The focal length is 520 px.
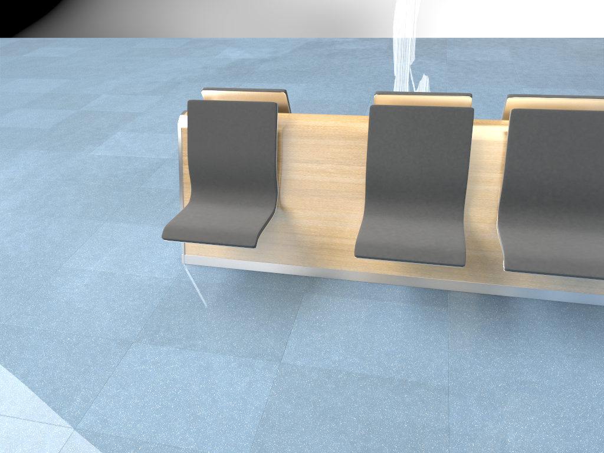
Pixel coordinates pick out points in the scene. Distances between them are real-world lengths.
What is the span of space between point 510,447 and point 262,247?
1.56 metres

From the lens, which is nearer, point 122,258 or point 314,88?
point 122,258

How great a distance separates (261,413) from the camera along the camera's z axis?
215cm

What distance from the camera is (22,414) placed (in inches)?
86.9

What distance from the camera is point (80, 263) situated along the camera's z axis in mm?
3105

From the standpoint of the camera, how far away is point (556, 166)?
241cm

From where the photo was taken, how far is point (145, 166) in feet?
13.7

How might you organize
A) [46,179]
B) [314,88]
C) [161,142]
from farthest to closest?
[314,88] > [161,142] > [46,179]

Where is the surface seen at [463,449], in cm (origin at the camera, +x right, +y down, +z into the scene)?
(61, 84, 196)

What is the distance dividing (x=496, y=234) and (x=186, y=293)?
5.38ft

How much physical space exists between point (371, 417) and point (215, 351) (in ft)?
2.59

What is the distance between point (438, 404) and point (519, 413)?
1.03 ft

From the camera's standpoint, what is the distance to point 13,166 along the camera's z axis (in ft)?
14.2

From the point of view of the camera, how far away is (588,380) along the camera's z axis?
2.20m

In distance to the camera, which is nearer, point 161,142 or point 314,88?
point 161,142

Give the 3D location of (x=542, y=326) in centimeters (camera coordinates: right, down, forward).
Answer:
(114, 47, 248)

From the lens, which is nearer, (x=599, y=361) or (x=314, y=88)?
(x=599, y=361)

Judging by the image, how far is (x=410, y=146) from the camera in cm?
255

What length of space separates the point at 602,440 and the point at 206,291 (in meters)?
1.91

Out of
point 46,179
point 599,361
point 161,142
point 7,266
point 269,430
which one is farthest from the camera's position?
point 161,142

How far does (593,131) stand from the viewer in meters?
2.35

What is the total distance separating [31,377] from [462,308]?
2060 mm

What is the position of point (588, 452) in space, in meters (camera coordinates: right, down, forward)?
(1.06, 0.83, 1.93)
